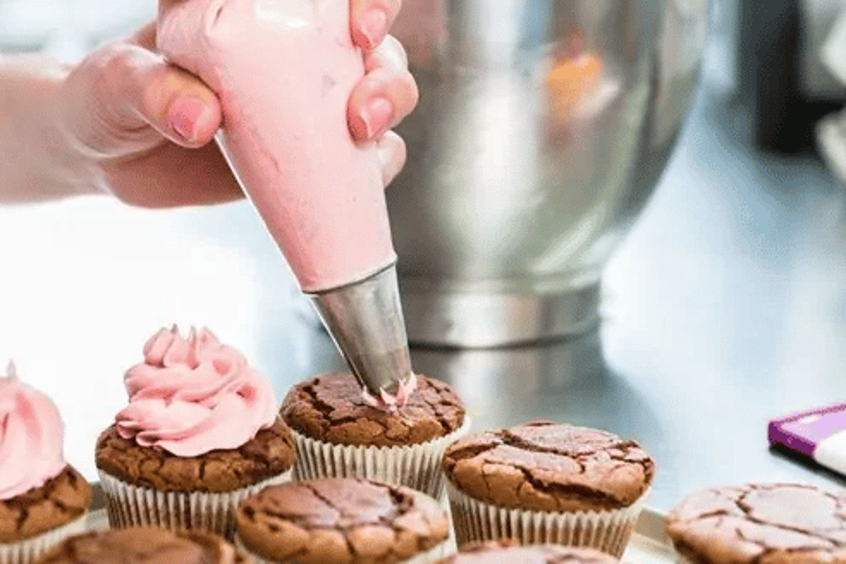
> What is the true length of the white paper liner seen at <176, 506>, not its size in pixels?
The span of the white paper liner seen at <176, 506> along its longest direction is 0.064 metres.
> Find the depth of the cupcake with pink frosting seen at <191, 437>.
The estimated depth of the cupcake with pink frosting seen at <191, 437> from the camera is 0.866 metres.
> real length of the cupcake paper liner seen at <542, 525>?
At full length, the cupcake paper liner seen at <542, 525> measures close to 0.062 metres.
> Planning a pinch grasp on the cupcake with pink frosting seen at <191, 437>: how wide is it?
The real width of the cupcake with pink frosting seen at <191, 437> is roughly 0.068 metres.
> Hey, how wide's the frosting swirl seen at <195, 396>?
The real width of the frosting swirl seen at <195, 396> is roughly 0.051 metres.
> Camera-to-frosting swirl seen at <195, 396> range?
The frosting swirl seen at <195, 396> sits 0.871 metres from the camera.
